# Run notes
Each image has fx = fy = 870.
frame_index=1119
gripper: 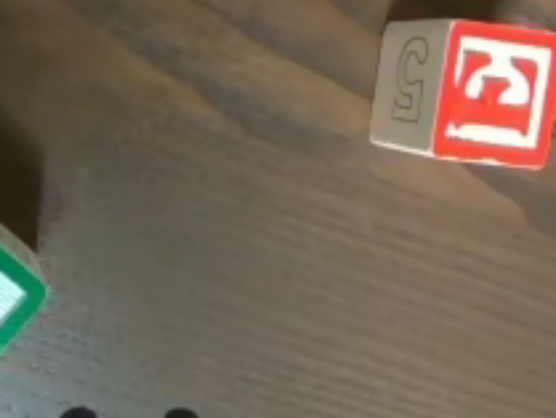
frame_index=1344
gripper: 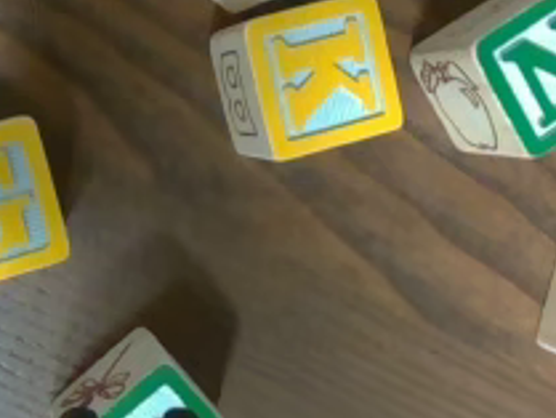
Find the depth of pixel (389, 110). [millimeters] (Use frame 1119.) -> 212 mm
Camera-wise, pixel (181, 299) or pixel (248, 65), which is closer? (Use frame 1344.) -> pixel (248, 65)
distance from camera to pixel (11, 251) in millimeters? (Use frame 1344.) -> 167 mm
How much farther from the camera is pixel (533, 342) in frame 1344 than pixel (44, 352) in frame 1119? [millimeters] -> 41 mm
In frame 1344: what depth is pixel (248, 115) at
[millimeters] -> 190 mm
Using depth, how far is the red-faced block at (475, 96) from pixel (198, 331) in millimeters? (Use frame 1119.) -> 84 mm
